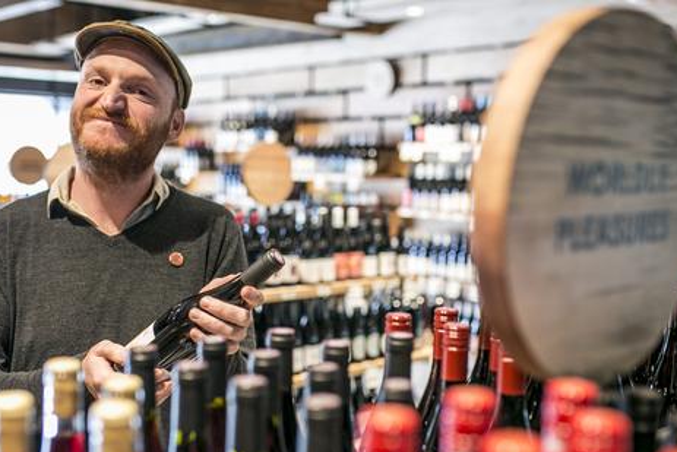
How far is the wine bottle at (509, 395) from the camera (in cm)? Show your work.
Edge pixels: (503, 352), (499, 428)
Physical span ≈ 9.0 cm
Apparent span = √((503 - 499)² + (428 - 352)²) = 76 px
Focal length ≈ 780 px
Depth = focal length · physical span / apparent span = 780 · 9.0 / 76 = 92.4 cm
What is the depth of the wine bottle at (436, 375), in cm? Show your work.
Edge pixels: (449, 307), (422, 427)
Physical span ≈ 18.6 cm
Apparent span = √((449 - 422)² + (427 - 307)²) = 123 px
Depth = focal length · physical span / apparent span = 780 · 18.6 / 123 = 118.0 cm
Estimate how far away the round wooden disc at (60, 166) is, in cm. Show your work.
Edge pixels: (43, 176), (73, 149)
Physical span ≈ 19.5 cm
Apparent span = √((73 - 43)² + (176 - 149)²) = 40 px
Depth = focal length · physical span / apparent span = 780 · 19.5 / 40 = 380.2 cm
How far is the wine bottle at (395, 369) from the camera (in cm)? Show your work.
Edge pixels: (393, 331), (383, 401)
Physical span ≈ 8.7 cm
Apparent span = √((393 - 383)² + (401 - 331)²) = 71 px
Depth = focal length · physical span / apparent span = 780 · 8.7 / 71 = 95.6 cm
